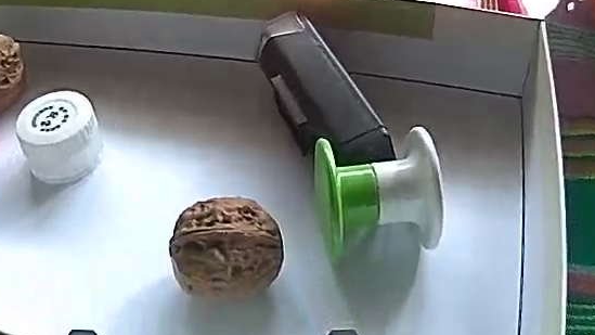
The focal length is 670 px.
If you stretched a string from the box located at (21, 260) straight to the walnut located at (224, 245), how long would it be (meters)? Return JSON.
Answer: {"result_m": 0.070}
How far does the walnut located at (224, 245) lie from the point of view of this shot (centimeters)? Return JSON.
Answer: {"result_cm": 16.9}
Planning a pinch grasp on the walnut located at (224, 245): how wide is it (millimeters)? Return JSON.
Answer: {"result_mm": 30}
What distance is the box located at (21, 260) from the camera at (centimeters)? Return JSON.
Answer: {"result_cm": 20.1}
